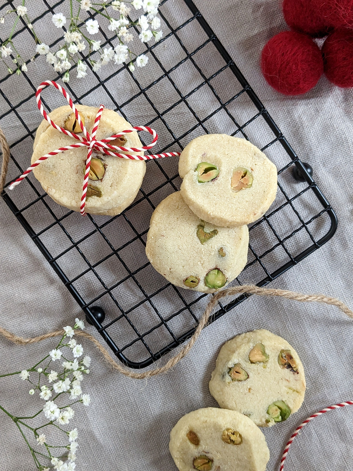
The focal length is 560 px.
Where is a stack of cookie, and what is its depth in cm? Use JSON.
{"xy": [211, 212], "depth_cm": 26.3}
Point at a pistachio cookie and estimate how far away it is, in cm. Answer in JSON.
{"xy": [72, 163], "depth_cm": 26.6}
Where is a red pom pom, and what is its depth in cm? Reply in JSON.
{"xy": [292, 63], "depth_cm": 28.0}
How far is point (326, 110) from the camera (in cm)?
30.9
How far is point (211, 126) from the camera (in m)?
0.305
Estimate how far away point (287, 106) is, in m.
0.308
